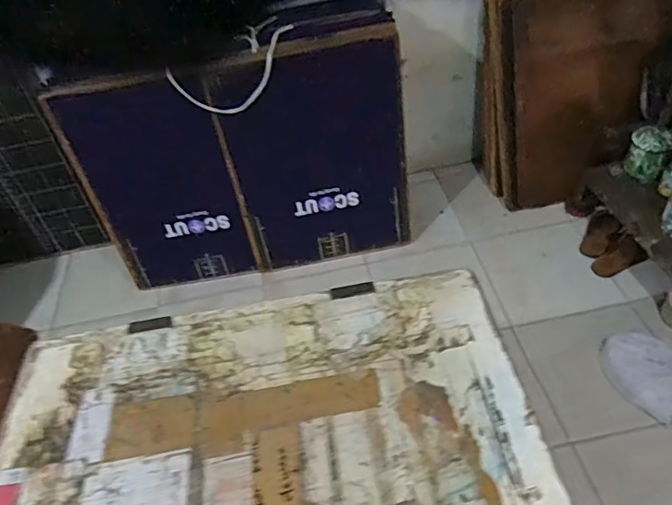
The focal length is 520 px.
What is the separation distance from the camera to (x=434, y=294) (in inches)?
35.97

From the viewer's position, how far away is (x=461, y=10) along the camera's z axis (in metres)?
2.008

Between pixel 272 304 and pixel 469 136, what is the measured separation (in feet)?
5.572

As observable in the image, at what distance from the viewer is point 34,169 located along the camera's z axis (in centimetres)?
213.2

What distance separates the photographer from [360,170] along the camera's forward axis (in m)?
1.854

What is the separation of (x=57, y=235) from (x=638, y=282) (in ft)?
7.542

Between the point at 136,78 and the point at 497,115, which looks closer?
the point at 136,78

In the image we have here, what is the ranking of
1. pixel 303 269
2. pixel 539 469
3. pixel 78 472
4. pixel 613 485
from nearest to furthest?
pixel 539 469 → pixel 78 472 → pixel 613 485 → pixel 303 269

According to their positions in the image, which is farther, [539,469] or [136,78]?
[136,78]

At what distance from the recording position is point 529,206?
2.113 m

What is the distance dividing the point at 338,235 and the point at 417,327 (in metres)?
1.173

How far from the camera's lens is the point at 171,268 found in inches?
80.16

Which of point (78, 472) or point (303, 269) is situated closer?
point (78, 472)

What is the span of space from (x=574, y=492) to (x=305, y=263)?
1178mm

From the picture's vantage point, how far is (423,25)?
2.065 metres

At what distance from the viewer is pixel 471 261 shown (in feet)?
6.580

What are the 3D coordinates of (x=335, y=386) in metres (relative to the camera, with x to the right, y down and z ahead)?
(-0.001, 0.206, 0.806)

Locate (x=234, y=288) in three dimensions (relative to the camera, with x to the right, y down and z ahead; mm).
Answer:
(-403, 144, 2075)

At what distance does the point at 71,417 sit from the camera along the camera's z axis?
83.3 cm

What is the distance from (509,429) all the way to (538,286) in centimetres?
133.8

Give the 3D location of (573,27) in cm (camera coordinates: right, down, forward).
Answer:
(85.4, -81.1, 188.1)

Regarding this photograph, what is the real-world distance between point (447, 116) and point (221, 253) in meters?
1.170

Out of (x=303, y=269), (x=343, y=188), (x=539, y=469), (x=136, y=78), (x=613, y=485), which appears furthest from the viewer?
(x=303, y=269)
